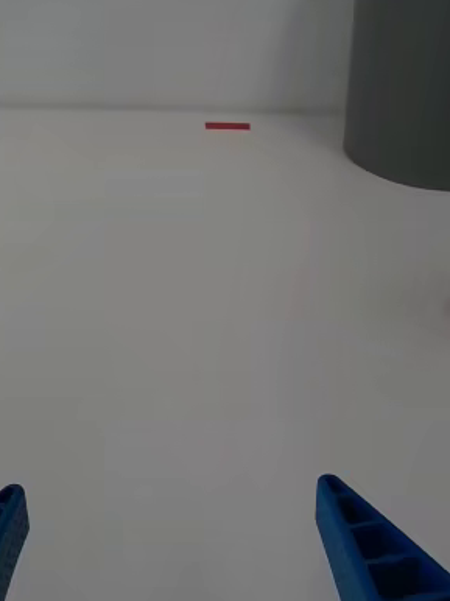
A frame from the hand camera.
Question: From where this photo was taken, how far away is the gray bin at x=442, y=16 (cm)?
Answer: It's 45.5 cm away.

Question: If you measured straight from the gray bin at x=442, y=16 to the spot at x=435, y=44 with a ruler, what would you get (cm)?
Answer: approx 1.9 cm

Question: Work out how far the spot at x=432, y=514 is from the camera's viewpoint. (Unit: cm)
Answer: About 26.9 cm.

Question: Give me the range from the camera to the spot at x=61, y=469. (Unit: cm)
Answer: Looks like 27.4 cm.

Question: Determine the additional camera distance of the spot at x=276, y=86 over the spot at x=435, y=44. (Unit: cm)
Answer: About 18.8 cm.

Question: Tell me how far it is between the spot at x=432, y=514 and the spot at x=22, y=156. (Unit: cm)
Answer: Straight line: 45.0 cm.

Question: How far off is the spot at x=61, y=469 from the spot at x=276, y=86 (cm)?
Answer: 50.4 cm or so.

